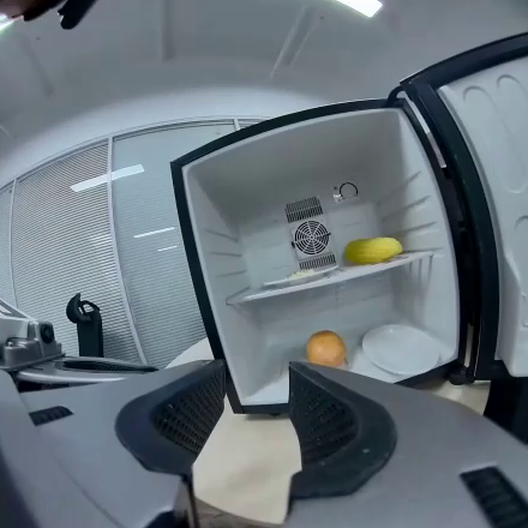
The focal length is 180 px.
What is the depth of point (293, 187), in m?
0.41
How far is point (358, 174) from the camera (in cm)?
36.7
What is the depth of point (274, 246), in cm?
44.4
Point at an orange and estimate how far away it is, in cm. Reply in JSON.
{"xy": [324, 347], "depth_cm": 28.3}
